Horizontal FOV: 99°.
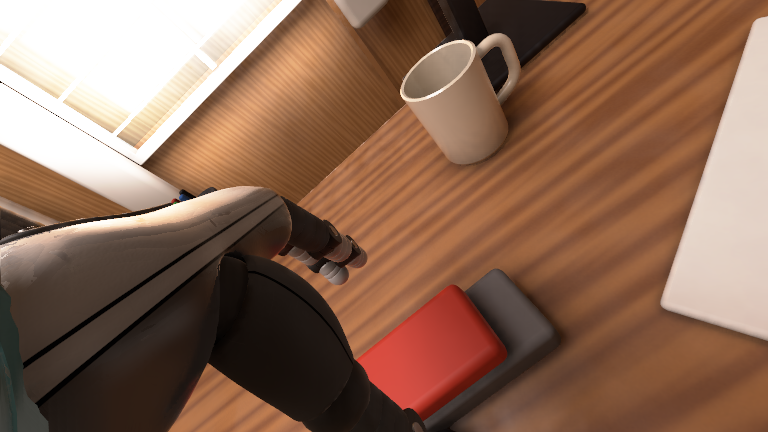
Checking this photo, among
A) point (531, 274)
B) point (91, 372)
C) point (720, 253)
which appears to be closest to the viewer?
point (91, 372)

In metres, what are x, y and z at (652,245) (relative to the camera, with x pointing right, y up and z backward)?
(0.173, -0.019, -0.211)

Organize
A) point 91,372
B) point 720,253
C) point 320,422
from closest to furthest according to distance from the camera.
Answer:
point 91,372
point 320,422
point 720,253

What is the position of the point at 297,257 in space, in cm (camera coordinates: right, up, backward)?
(-5.1, -2.4, -19.4)

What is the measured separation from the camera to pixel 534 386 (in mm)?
208

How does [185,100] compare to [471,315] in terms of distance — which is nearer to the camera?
[471,315]

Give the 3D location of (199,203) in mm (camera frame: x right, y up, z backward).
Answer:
(-52, 4, -93)

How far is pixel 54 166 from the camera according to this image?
1.157m

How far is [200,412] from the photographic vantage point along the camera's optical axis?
0.382m

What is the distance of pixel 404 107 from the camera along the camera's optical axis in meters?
0.486

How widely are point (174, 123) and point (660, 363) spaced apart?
60.00 inches

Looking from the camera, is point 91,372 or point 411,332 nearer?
point 91,372

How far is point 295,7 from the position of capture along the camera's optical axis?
1.284m

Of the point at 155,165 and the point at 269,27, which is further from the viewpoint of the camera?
the point at 155,165

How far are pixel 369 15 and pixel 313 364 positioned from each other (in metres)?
1.407

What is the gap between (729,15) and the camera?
0.872 feet

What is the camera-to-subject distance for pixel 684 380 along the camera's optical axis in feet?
0.561

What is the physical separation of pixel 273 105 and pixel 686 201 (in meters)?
1.496

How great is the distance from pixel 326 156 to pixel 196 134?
1.898ft

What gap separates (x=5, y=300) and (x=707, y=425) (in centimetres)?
25.4

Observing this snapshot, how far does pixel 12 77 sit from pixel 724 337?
170.5 centimetres

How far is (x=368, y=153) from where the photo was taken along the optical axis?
47.5 centimetres

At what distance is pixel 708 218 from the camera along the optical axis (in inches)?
7.69
